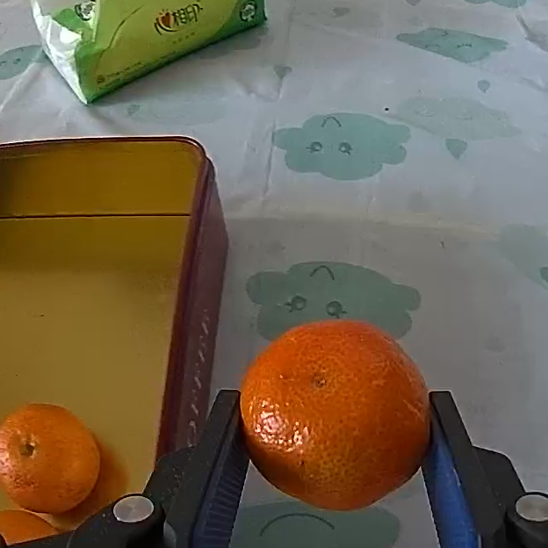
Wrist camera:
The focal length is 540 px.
If I want to set a napkin beside the large orange mandarin at (337, 414) on the side facing the green tissue pack, which side of the large orange mandarin at (337, 414) is that in the image, left or right?
left
If someone viewed this photo upside down, would the green tissue pack look higher than the small mandarin at (46, 457) to them?
no
If you slide a sheet of paper down over the printed photo from its top edge, which of the large orange mandarin at (337, 414) or the green tissue pack gets hidden first?
the green tissue pack
If a wiper moved rightward across the whole photo, which would it pass later, the large orange mandarin at (337, 414) or the green tissue pack?
the large orange mandarin
If you cut the picture in two and binned the half without the part of the open gold-lined tin at (6, 232), which half, left or right, did you bin?
right
If someone said the green tissue pack is nearer the camera than the small mandarin at (46, 457), would they be wrong or right?
wrong
